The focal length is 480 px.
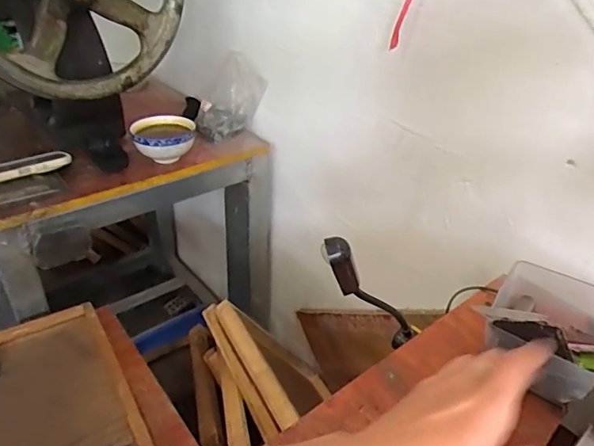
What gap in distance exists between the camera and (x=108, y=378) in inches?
32.10

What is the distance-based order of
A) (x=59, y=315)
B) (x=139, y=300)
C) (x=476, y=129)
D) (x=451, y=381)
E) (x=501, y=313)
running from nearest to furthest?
(x=451, y=381), (x=501, y=313), (x=476, y=129), (x=59, y=315), (x=139, y=300)

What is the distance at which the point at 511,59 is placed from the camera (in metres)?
0.558

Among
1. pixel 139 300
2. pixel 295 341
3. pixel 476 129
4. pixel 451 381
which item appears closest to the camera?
pixel 451 381

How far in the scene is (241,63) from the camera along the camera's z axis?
0.940 m

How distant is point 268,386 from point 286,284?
483mm

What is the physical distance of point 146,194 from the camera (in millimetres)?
831

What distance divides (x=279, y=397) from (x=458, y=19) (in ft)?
1.800

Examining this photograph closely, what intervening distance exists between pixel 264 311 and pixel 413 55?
0.734 meters

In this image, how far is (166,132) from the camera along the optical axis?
889 mm

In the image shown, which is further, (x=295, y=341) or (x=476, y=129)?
(x=295, y=341)

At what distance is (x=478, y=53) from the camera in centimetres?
58.7

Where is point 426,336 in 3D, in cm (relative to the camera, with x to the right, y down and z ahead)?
(14.3, 12.5, 53.5)

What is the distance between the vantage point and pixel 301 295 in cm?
118.1

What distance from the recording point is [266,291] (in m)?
1.159

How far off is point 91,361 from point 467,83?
0.717 meters

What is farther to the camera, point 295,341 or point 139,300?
point 139,300

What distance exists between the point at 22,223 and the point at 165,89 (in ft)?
1.988

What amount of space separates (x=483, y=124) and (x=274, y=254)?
1.989 ft

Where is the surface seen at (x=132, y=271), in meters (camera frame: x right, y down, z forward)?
(-0.526, 0.155, 1.535)

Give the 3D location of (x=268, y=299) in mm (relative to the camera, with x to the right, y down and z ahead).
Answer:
(-69, 185, 1174)

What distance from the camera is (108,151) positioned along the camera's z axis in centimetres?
87.2
